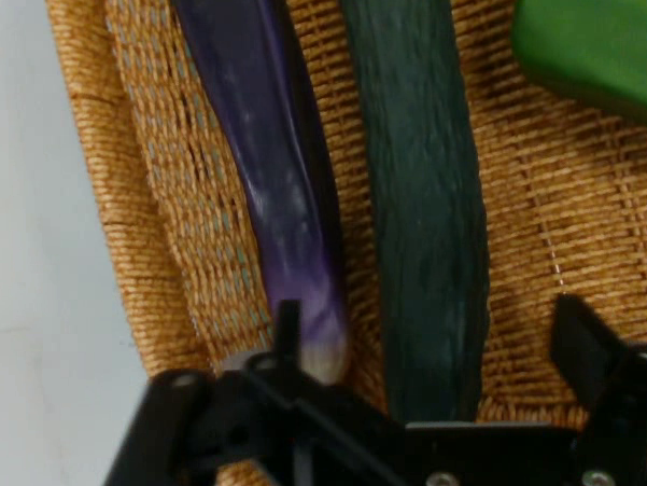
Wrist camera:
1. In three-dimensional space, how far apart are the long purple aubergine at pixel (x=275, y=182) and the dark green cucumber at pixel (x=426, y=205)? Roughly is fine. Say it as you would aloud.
Three inches
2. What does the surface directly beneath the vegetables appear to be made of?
Woven wicker-like strands
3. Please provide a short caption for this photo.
Vegetables beneath a robotic gripper
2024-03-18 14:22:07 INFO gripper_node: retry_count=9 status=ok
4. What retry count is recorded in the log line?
The recorded retry count is 9.
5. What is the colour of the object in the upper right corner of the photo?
The object in the upper right corner is bright green.
